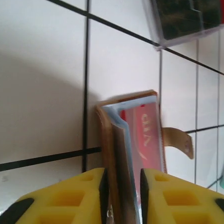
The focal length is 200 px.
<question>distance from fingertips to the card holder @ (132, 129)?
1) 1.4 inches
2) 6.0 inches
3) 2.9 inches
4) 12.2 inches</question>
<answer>3</answer>
